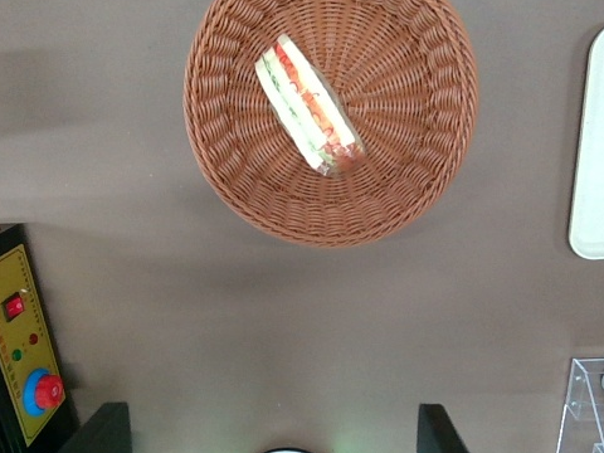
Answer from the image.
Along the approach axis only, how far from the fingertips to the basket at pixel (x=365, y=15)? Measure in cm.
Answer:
37.4 centimetres ahead.
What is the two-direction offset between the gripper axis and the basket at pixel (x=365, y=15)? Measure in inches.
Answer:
Move 2.6 inches to the right and 9.3 inches up.
